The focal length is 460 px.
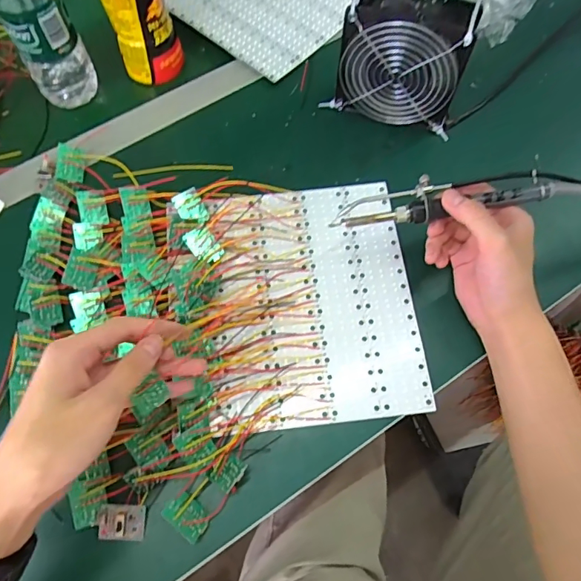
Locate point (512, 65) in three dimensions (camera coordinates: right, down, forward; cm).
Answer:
(25.7, -25.9, 55.2)

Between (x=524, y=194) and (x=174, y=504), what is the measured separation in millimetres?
384

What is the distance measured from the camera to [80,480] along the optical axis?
35.8 centimetres

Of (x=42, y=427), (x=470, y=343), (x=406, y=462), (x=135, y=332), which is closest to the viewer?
(x=42, y=427)

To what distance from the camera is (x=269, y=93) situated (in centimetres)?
54.5

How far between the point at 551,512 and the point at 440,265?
0.209 metres

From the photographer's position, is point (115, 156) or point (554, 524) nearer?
point (554, 524)

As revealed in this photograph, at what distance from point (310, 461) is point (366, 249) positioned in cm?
21.0

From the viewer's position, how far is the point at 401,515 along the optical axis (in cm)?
102.4

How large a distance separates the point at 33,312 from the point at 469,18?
0.472 m

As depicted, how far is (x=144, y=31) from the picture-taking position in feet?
1.664

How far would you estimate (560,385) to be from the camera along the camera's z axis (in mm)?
357

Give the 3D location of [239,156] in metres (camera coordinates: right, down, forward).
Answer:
(-0.056, -0.145, 0.511)

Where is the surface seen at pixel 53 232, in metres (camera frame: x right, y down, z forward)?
(-0.234, -0.056, 0.455)

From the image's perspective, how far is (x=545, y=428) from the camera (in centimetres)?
35.1

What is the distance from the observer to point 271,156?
1.662 ft

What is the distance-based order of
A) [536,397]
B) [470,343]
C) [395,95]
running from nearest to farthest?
[536,397] < [470,343] < [395,95]

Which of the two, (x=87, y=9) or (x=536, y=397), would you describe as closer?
(x=536, y=397)

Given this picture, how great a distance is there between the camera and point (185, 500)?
358 mm

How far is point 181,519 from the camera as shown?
34.6cm

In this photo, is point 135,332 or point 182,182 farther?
point 182,182

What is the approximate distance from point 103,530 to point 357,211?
36.9cm

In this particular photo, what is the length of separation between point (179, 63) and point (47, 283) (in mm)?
310
